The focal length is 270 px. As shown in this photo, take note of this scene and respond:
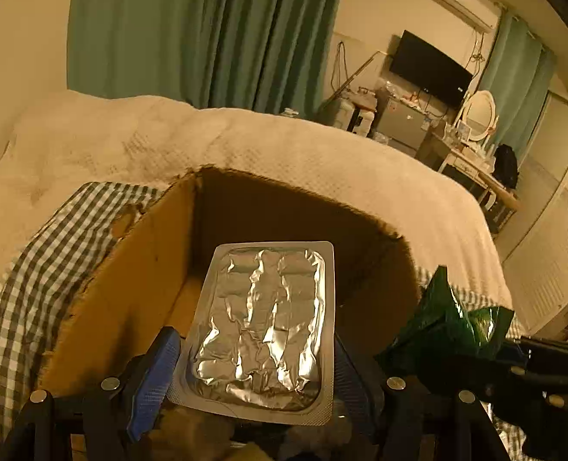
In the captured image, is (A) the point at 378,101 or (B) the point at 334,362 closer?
(B) the point at 334,362

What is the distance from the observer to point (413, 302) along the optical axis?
0.613 feet

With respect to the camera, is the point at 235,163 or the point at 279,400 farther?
the point at 235,163

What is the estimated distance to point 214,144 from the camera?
42.7cm

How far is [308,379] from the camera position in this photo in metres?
0.094

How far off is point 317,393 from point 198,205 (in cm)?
20.0

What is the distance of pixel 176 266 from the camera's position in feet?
0.758

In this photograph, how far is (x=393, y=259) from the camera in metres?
0.234

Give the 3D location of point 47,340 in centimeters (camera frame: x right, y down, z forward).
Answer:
(-21.9, 9.7, 15.9)

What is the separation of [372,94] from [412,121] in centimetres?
30.6

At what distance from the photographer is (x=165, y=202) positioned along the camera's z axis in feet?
0.581

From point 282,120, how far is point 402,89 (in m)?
1.484

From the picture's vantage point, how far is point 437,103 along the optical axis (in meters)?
1.498

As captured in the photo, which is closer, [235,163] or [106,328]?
[106,328]

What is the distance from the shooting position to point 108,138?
0.395m

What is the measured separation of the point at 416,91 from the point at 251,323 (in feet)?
6.430

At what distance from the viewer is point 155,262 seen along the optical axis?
0.604 feet

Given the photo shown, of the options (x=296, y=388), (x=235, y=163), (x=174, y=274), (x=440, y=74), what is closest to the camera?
(x=296, y=388)

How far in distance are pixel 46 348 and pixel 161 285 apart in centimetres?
13.9

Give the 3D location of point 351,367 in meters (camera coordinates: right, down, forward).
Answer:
(0.026, 0.048, 0.085)

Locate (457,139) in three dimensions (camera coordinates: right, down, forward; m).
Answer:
(1.207, -0.655, 1.481)

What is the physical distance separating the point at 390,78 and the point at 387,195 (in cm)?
152.4

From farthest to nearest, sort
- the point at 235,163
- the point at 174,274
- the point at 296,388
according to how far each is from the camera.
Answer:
the point at 235,163 → the point at 174,274 → the point at 296,388
